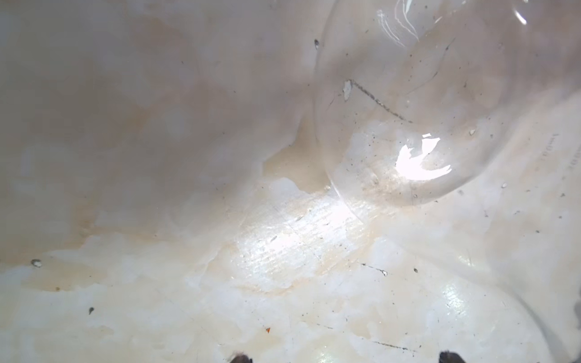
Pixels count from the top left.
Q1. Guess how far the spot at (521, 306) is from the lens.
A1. approx. 0.176 metres

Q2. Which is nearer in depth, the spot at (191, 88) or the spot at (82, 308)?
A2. the spot at (191, 88)

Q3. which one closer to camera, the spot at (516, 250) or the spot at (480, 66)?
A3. the spot at (480, 66)

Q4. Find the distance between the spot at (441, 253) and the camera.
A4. approx. 0.157 metres

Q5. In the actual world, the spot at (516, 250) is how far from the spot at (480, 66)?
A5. approx. 0.107 metres

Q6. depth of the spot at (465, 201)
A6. approx. 0.148 metres

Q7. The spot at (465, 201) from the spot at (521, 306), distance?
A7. approx. 0.097 metres

